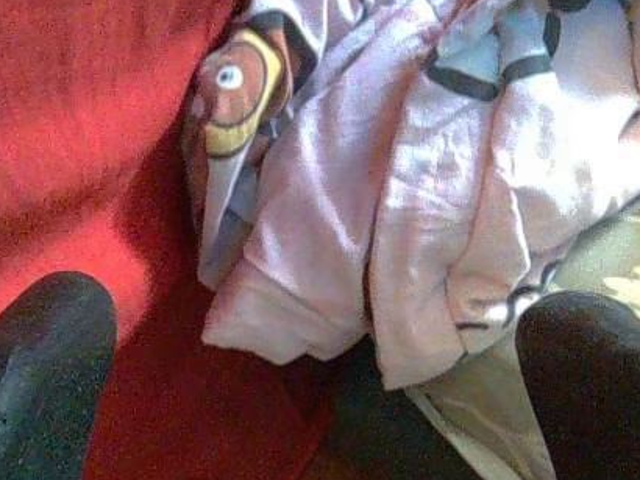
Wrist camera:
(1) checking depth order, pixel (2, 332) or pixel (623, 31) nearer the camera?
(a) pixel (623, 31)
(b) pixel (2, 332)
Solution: (b)
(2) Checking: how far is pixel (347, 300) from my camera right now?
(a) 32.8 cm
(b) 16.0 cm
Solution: (a)
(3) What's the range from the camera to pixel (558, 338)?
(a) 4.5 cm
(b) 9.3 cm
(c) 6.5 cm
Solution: (b)
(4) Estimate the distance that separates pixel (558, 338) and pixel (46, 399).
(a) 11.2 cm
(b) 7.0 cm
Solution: (b)
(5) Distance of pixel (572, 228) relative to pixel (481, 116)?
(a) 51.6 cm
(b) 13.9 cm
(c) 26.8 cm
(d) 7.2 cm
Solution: (d)
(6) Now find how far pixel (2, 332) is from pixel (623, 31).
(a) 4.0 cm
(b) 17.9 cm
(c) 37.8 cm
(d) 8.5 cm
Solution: (c)
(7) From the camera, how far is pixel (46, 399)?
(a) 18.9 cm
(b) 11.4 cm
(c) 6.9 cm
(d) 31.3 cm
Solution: (c)
